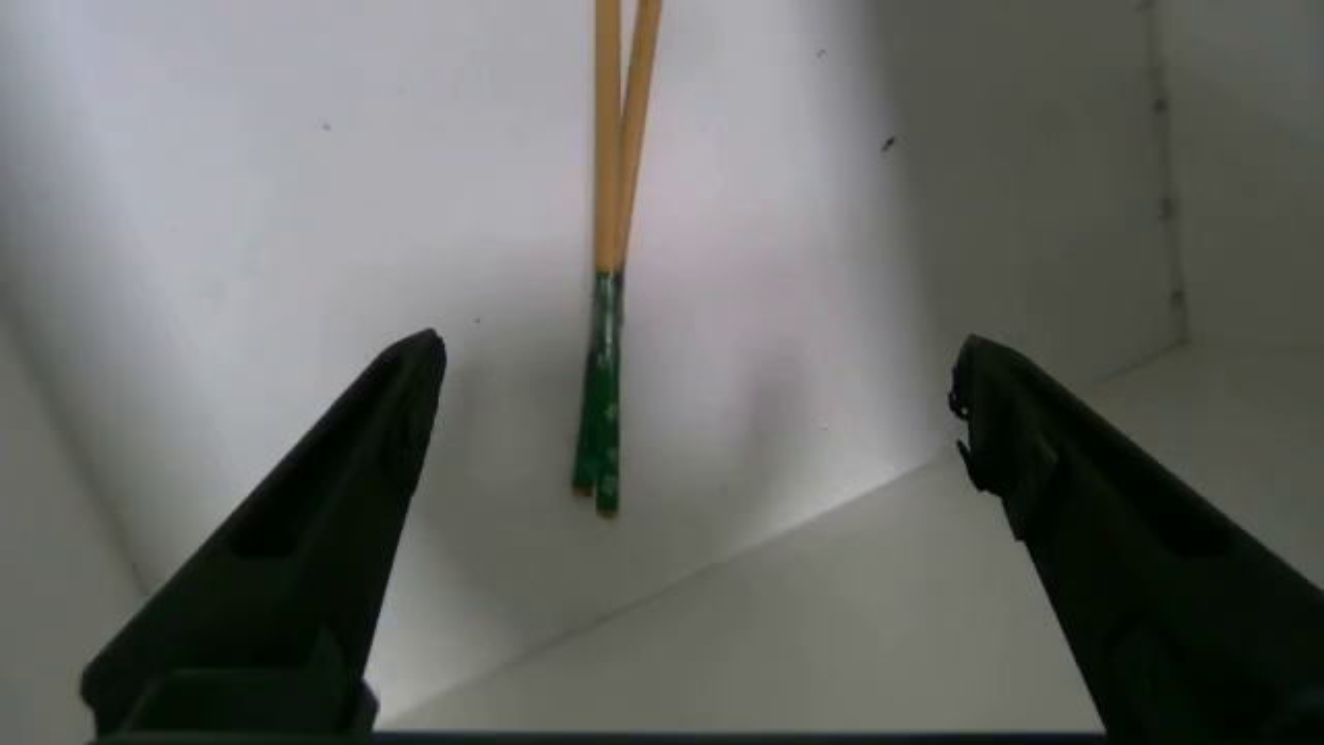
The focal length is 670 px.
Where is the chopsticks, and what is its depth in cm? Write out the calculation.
Location: (613, 270)
Edge pixels: (605, 516), (624, 92)
Span in pixels = √((624 - 605)² + (516 - 92)²) = 424 px
Real span ≈ 13.3 cm
Depth = focal length × real span / span in pixels = 670 × 13.3 / 424 = 21.0 cm
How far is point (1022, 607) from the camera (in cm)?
17.9
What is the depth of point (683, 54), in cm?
21.1
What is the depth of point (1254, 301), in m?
0.267
